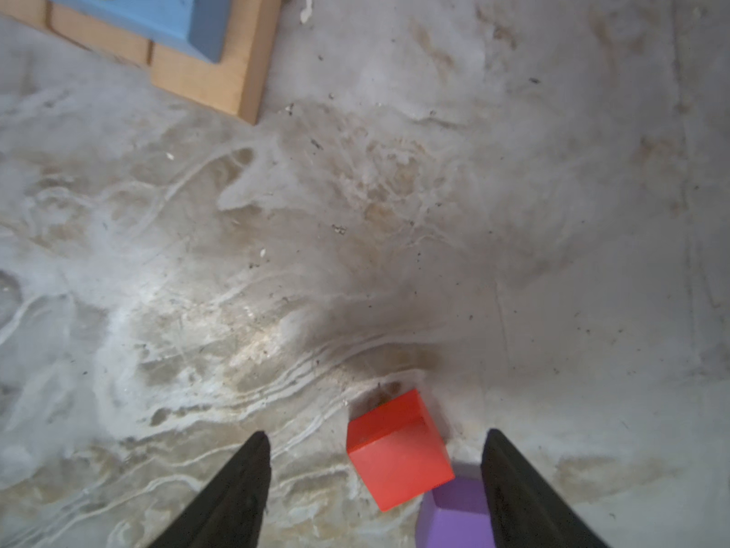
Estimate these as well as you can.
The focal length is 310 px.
the point at <446, 520> z-depth: 5 inches
the point at <336, 63> or the point at <62, 415> in front: the point at <336, 63>
range to the point at <286, 178>: 4 inches
